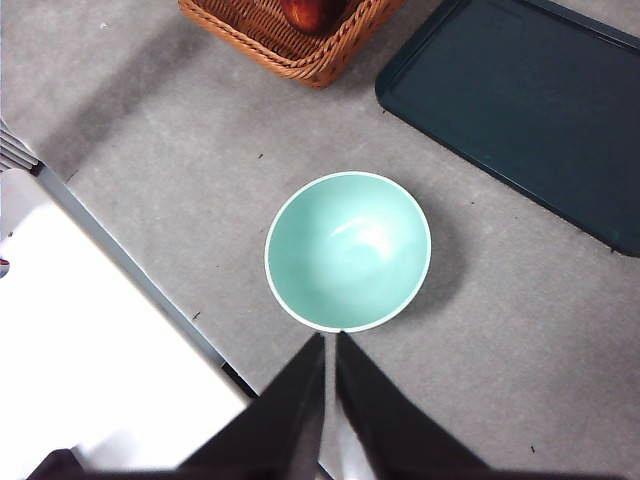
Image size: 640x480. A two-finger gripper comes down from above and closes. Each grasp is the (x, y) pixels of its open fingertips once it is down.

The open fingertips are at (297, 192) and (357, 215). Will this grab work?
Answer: No

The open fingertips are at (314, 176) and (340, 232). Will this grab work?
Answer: Yes

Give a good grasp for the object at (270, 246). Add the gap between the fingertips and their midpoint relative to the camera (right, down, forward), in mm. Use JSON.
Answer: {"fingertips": [[336, 163], [345, 237]], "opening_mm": 67, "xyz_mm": [11, -32, 366]}

